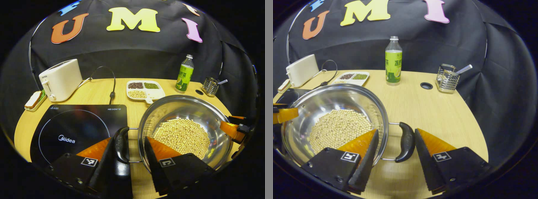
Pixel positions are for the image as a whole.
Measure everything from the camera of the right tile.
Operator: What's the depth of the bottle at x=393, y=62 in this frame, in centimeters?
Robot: 32.6cm
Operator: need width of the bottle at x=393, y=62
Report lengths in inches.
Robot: 2.4in
